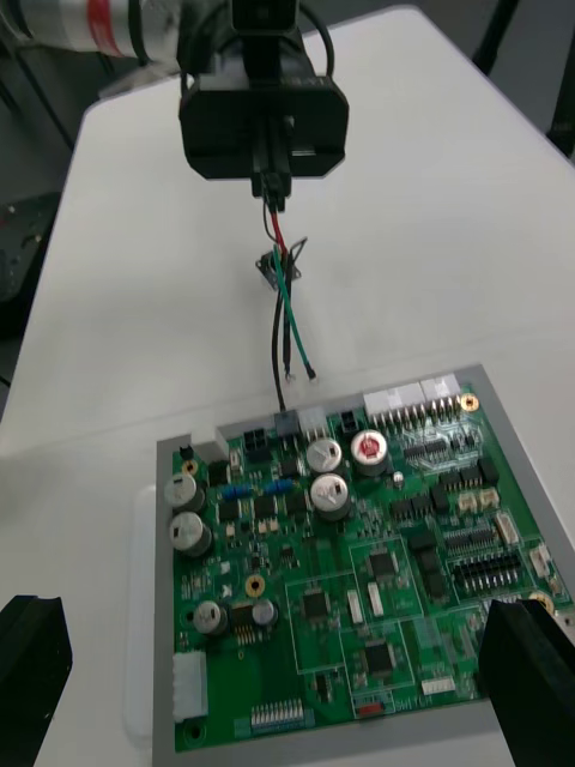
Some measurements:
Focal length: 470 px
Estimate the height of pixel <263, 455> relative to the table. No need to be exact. Its height is 15 cm.
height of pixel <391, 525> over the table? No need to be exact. Its height is 14 cm.
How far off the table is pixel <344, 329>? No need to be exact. It's 0 cm up.
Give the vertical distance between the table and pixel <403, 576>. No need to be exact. It's 14 cm up.
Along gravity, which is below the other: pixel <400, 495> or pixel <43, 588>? Pixel <43, 588> is lower.
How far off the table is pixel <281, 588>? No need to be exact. It's 14 cm up.
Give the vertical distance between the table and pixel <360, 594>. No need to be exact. It's 14 cm up.
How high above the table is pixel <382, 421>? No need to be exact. It's 15 cm up.
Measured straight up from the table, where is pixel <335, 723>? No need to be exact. Its height is 14 cm.
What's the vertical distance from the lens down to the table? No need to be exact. The camera is at 37 cm.
